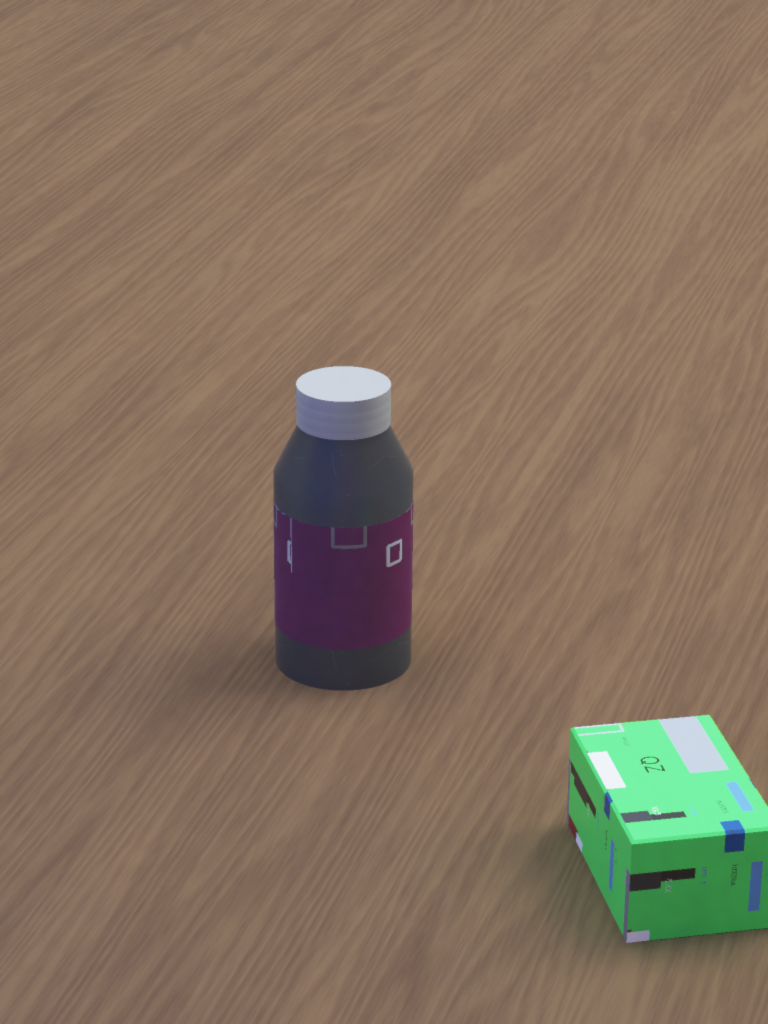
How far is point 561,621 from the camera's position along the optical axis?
0.916m

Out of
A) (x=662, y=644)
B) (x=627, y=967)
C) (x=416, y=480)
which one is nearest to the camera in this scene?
(x=627, y=967)

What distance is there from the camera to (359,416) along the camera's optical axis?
83.9 centimetres

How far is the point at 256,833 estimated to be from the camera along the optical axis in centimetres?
78.9

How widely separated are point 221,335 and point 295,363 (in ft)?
0.152

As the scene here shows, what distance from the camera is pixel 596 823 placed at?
76.0 cm

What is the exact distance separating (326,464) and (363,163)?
1.874 ft

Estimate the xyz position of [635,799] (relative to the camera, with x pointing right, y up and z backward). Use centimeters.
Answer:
(7.0, -8.0, -74.4)

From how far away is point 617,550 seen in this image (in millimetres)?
967

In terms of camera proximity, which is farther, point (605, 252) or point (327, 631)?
point (605, 252)

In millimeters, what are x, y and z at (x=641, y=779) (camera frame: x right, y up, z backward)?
(72, -75, -754)

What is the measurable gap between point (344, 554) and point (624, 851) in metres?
0.161

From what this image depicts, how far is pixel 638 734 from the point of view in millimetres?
777

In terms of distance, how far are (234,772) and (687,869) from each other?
0.158 metres

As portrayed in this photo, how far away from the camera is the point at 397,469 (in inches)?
33.49

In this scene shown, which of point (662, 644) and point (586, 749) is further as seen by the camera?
point (662, 644)

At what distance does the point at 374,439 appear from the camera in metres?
0.845

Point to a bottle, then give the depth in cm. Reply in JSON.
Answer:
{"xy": [343, 536], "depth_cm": 84.7}
